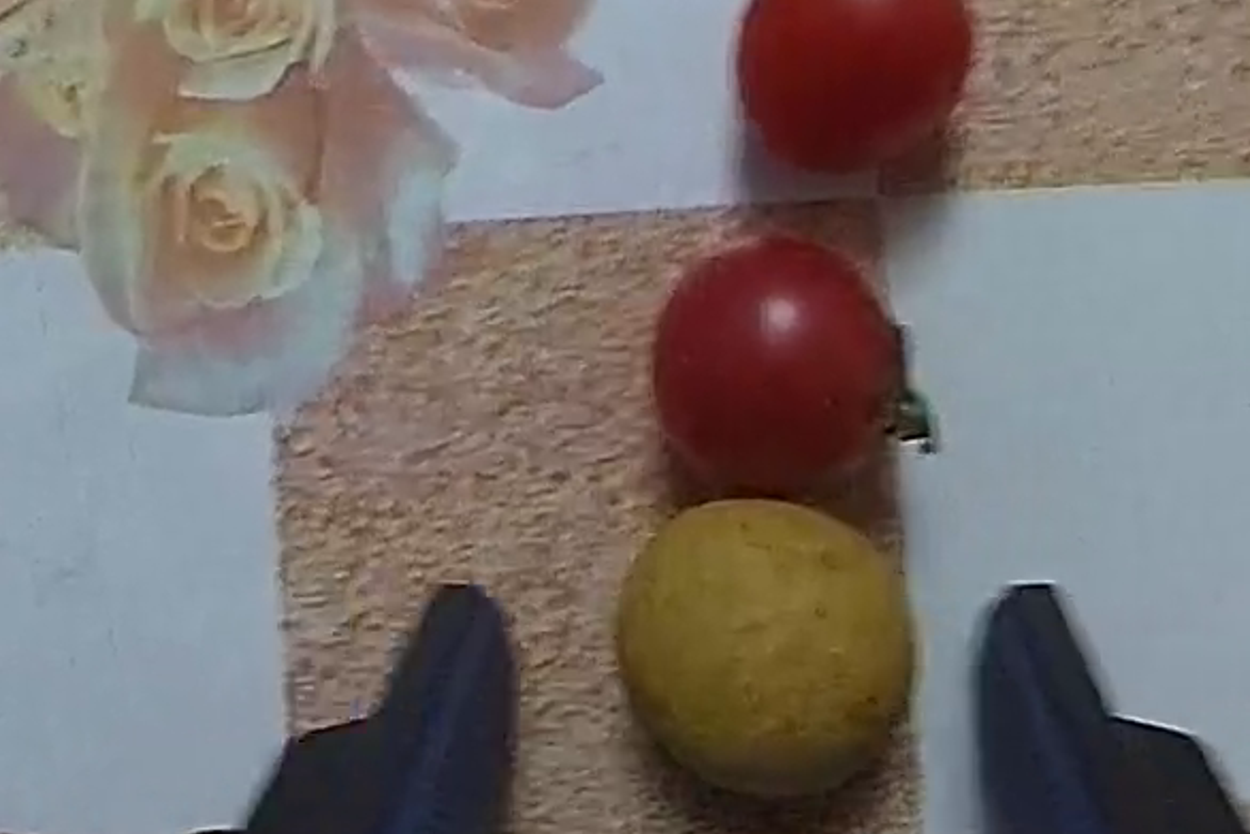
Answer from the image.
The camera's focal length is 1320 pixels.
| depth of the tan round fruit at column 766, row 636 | 105 mm |
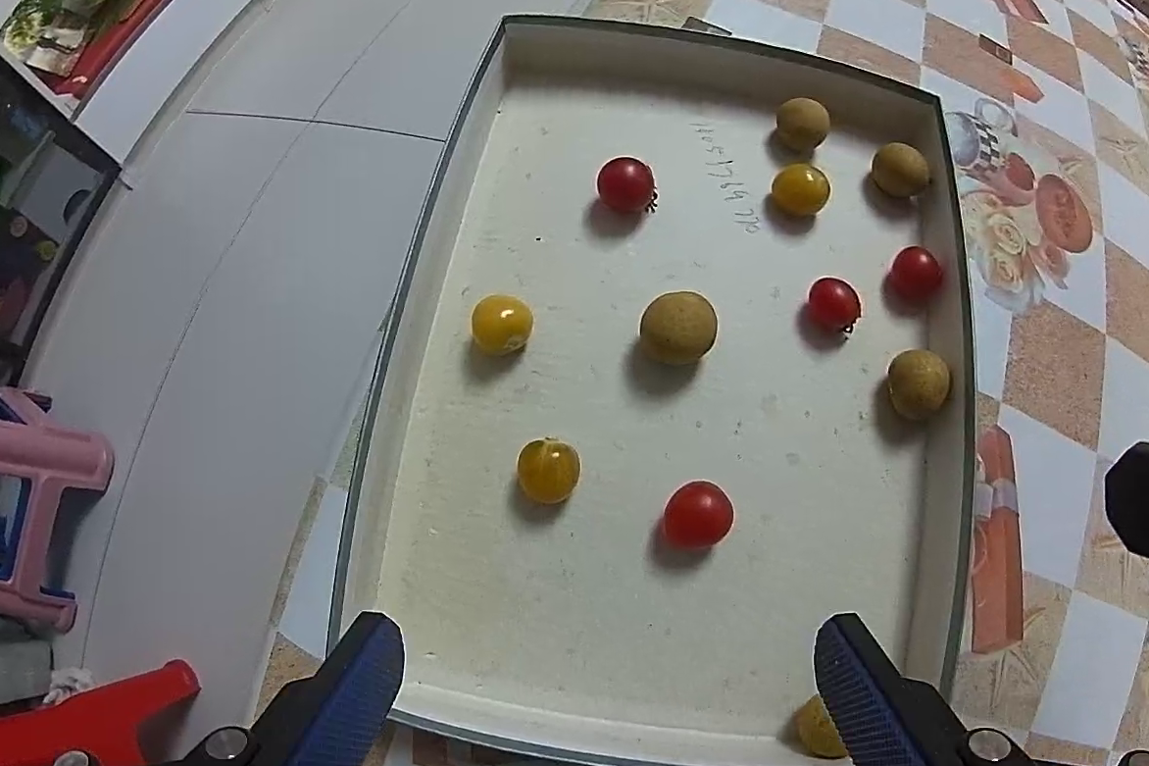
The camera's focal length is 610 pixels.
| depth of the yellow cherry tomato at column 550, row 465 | 203 mm |
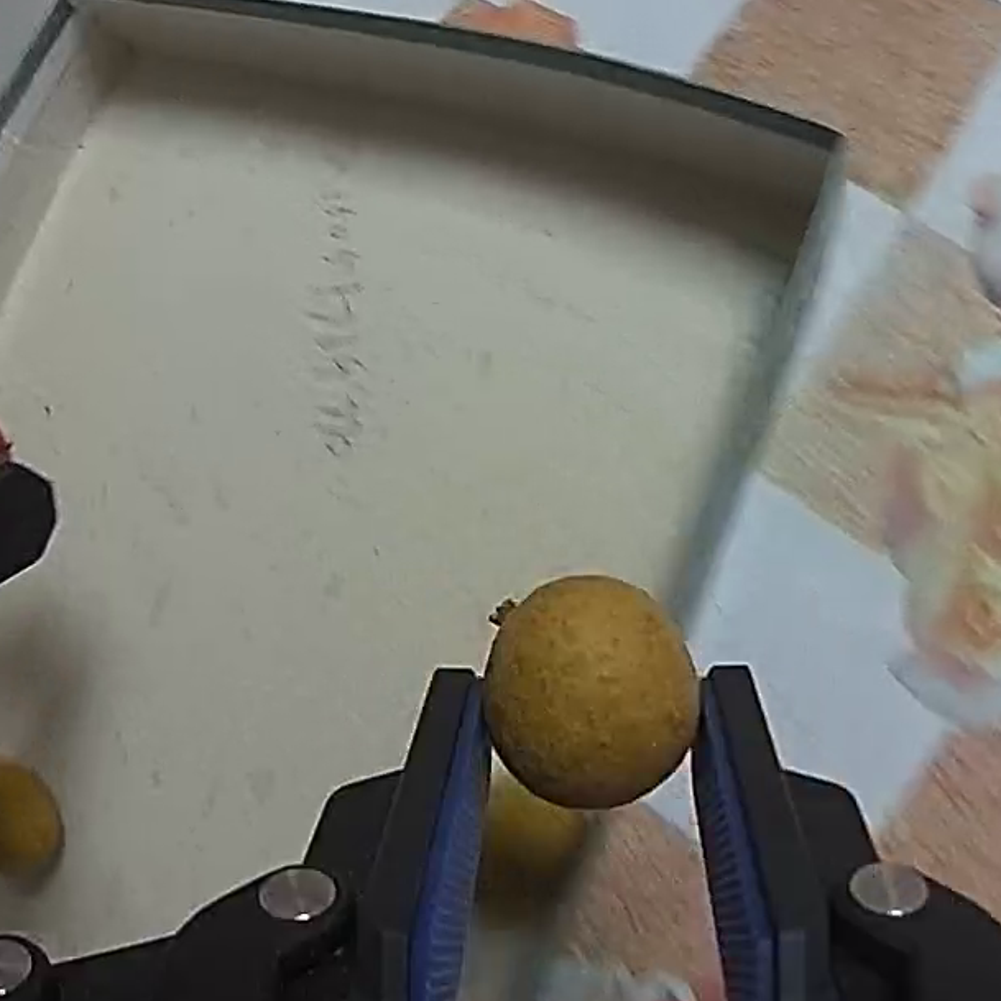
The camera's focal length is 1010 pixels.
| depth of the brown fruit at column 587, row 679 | 107 mm |
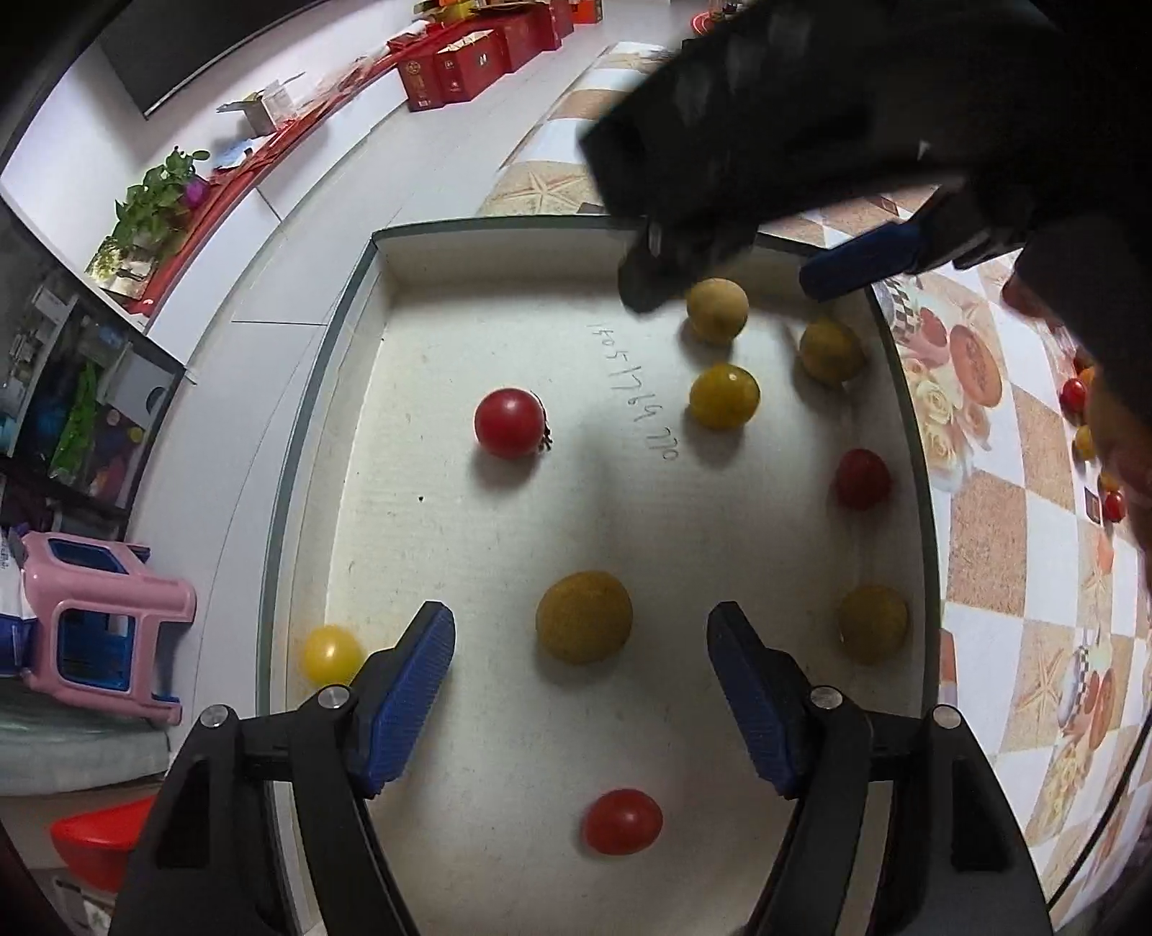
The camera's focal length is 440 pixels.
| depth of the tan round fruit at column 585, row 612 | 115 mm |
